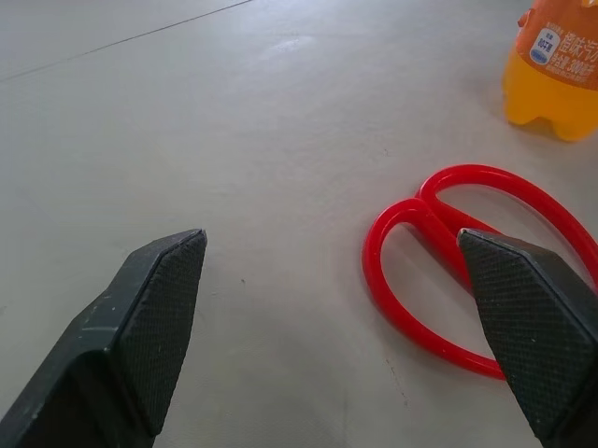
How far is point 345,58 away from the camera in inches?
8.23

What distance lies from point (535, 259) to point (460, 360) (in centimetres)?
4.4

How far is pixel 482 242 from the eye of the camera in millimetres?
89

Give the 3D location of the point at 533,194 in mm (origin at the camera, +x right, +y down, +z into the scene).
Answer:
(93, -12, 146)

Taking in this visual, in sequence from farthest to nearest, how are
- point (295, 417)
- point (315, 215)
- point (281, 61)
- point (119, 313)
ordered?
1. point (281, 61)
2. point (315, 215)
3. point (295, 417)
4. point (119, 313)

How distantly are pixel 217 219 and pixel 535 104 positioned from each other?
0.159 metres

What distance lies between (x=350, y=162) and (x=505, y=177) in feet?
0.206

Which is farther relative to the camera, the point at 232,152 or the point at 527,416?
the point at 232,152

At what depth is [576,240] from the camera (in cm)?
13.7

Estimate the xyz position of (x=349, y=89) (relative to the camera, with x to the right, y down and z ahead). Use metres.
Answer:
(0.026, -0.071, 0.190)

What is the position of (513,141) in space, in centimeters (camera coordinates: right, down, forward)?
(10.2, -4.0, 17.5)

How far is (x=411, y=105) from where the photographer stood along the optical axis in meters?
0.185

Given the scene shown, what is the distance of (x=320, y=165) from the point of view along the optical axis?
15.5 cm

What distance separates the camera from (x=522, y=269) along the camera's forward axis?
0.233 ft

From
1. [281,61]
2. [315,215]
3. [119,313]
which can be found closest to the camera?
[119,313]

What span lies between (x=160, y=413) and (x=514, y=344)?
71mm

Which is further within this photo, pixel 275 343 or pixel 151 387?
pixel 275 343

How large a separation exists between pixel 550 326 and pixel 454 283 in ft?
0.200

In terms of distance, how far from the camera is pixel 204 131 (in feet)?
0.537

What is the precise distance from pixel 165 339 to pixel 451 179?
0.399 feet

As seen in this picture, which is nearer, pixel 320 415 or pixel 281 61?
pixel 320 415

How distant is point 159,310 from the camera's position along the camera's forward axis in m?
0.069

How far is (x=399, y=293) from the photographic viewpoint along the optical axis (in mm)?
121
